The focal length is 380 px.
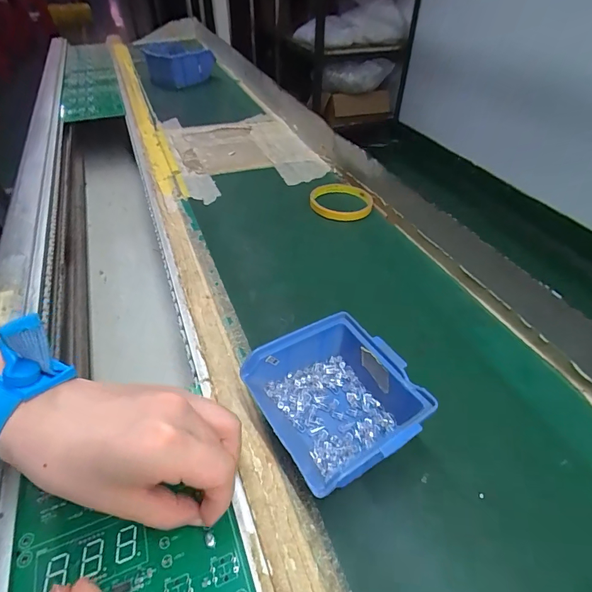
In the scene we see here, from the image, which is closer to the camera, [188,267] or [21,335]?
[21,335]

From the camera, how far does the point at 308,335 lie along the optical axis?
285mm

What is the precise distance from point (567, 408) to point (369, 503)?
0.177 m

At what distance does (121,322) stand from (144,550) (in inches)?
13.54

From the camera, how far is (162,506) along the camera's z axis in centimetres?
21.3

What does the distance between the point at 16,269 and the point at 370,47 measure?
2.515 meters

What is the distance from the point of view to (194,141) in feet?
2.284

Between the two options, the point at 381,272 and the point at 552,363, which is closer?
the point at 552,363

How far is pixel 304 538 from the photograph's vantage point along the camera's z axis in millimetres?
224

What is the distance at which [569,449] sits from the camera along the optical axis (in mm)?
269

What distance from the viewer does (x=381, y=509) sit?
0.237 meters

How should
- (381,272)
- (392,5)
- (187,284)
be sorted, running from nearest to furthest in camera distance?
(187,284)
(381,272)
(392,5)

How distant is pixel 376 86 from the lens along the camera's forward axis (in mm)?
2398

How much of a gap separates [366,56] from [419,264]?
7.676ft

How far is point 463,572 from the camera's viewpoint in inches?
8.37

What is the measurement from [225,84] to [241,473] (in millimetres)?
1021

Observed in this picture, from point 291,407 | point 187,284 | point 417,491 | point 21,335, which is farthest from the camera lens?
point 187,284

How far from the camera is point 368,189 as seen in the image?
0.530 meters

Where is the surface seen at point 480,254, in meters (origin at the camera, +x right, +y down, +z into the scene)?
(0.177, -0.040, 0.363)

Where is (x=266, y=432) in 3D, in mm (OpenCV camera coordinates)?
(-21, 98, 271)

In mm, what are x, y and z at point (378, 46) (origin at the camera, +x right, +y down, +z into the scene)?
(482, -1455, 2208)

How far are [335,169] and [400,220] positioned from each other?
0.182 metres
